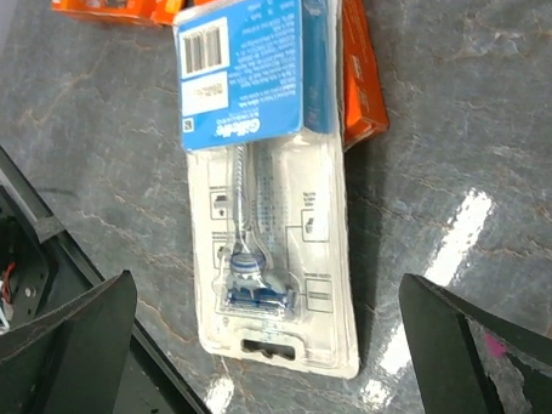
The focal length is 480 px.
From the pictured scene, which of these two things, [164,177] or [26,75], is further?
[26,75]

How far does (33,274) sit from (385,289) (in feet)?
1.209

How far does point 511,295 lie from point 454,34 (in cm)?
11.9

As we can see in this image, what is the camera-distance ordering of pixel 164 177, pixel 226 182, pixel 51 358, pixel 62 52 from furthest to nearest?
pixel 62 52, pixel 164 177, pixel 226 182, pixel 51 358

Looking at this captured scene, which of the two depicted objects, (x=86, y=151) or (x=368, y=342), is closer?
(x=368, y=342)

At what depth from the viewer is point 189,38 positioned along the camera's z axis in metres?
0.256

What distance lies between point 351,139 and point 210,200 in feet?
0.302

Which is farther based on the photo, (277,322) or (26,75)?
(26,75)

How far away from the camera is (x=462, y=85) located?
0.212 m

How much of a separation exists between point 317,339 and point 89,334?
0.473ft

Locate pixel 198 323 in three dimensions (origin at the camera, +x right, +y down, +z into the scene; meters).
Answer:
(-0.046, 0.070, 0.281)

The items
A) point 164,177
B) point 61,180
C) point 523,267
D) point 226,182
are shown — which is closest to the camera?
point 523,267

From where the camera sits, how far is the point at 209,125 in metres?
0.248

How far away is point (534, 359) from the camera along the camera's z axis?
0.265ft

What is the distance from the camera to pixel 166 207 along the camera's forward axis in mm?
343

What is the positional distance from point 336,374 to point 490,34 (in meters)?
0.170

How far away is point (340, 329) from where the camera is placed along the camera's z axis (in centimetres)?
22.6

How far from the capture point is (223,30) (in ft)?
0.793

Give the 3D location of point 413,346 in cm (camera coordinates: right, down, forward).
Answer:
(4.0, 4.1, 13.8)

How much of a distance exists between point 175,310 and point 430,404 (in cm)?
22.8

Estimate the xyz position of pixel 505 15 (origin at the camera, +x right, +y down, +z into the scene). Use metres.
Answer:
(0.098, -0.082, 0.204)

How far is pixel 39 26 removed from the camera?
0.549 meters

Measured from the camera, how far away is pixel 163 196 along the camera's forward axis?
34.8cm
